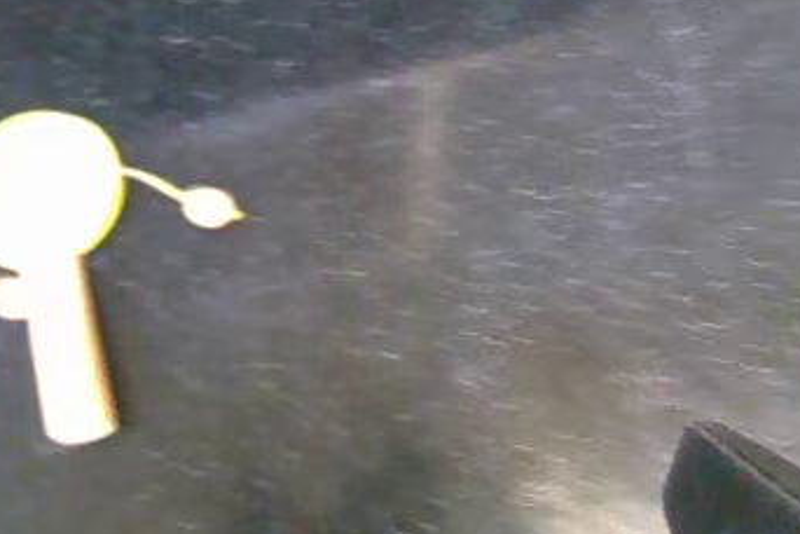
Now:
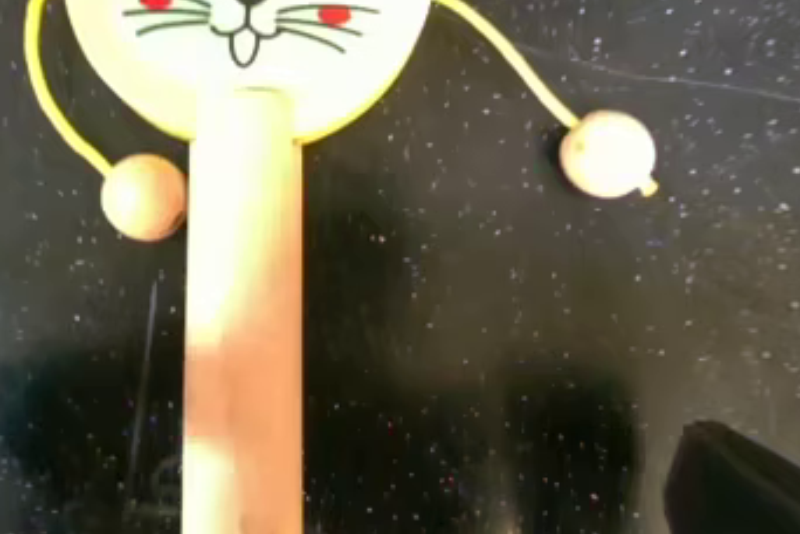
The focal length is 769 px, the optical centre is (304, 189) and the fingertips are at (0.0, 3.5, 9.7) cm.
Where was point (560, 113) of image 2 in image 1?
[182, 198]
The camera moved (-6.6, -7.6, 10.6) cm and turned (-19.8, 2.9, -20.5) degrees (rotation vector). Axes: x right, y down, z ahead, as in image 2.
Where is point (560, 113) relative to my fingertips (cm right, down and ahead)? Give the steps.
Match in image 1: (182, 198)
Lens distortion: small
With the camera's turn undone = (182, 198) rotated by (19.8, -2.9, 20.5) degrees = (187, -129)
Disparity in x = 187 - 560 = -373 px
Pixels from centre = 187 - 304 = -117 px
Depth = (focal length * move right - pixels from centre * move ahead) / disparity = (769 * (-6.6) - (-117) * 10.6) / (-373) = (-5075.4 - (-1240.2)) / (-373) = -3835.2 / (-373) = 10.3 cm
Right of the camera = (x - centre x) * depth / focal length = (560 - 304) * 10.3 / 769 = 3.4 cm
Down from the camera = (y - centre y) * depth / focal length = (113 - 189) * 10.3 / 769 = -1.0 cm
From the fingertips = (right, down, depth) - fingertips = (3.4, -1.0, 10.3) - (0.0, 3.5, 9.7) = (3.4, -4.5, 0.6) cm
Between the fingers? no
